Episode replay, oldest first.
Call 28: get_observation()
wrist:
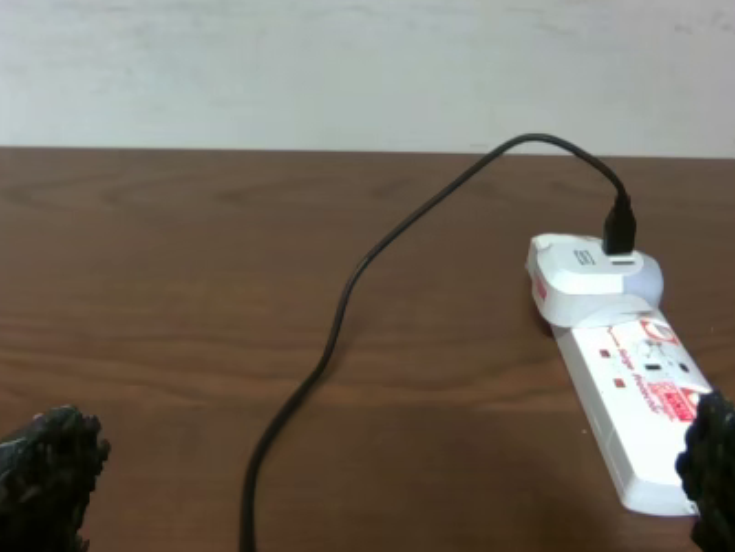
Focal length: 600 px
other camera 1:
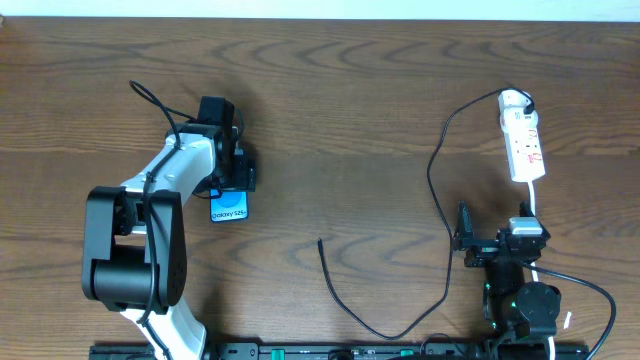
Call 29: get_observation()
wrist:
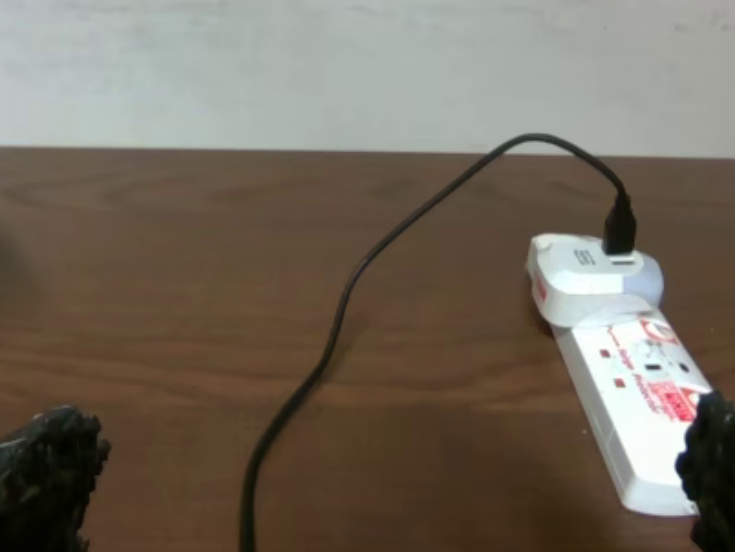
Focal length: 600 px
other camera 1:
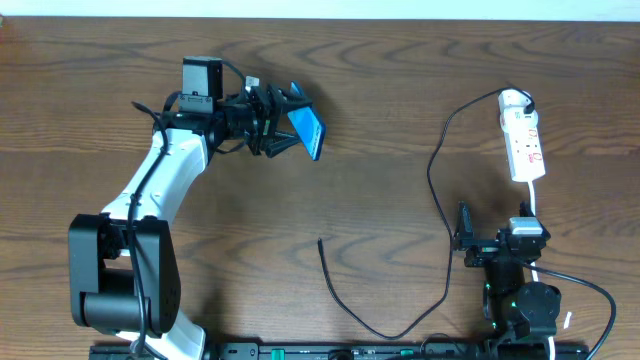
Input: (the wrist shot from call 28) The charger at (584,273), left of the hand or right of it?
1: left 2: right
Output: 2
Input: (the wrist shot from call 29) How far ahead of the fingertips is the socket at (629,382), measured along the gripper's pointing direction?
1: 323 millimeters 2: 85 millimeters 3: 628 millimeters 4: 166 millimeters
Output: 4
